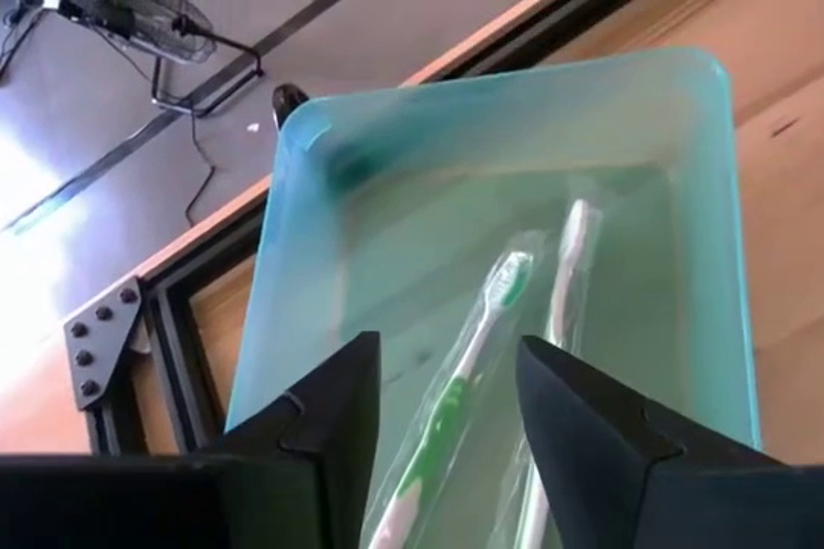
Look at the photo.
Q: Would you say the white-handled toothbrush @ 560,330 is left or right of the gripper?
A: right
Q: How far ahead along the tool axis is the pale green bin @ 293,305 from the TCP, in millimetres? Digits only.
A: 141
Q: The pale green bin @ 293,305 left of the gripper?
A: Yes.
Q: What's the planar correction from the current tool axis to the green-handled toothbrush @ 464,374, in millimetres? Digits only. Count right and up as positive.
A: [+18, -64]
Q: What distance separates the white-handled toothbrush @ 560,330 from the camera, in millimetres? Digits only.
A: 224
